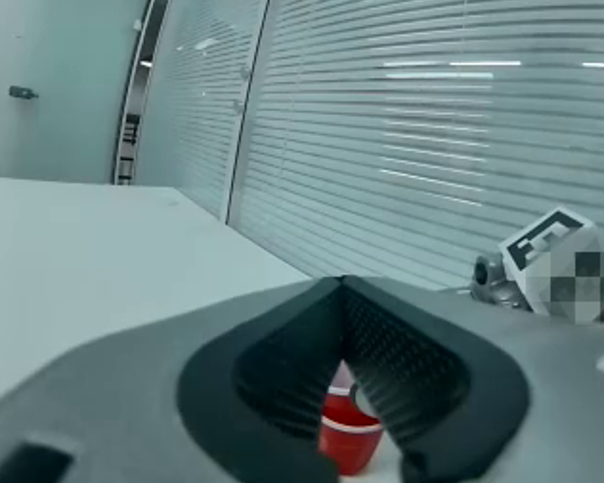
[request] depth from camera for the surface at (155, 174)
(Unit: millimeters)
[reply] 1285
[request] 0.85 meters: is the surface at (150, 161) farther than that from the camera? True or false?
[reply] true
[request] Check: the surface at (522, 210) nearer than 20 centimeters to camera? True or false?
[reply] false
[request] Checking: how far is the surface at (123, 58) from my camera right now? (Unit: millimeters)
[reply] 1974
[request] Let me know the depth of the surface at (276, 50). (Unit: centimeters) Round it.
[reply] 64
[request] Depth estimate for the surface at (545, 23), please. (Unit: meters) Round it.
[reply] 0.25
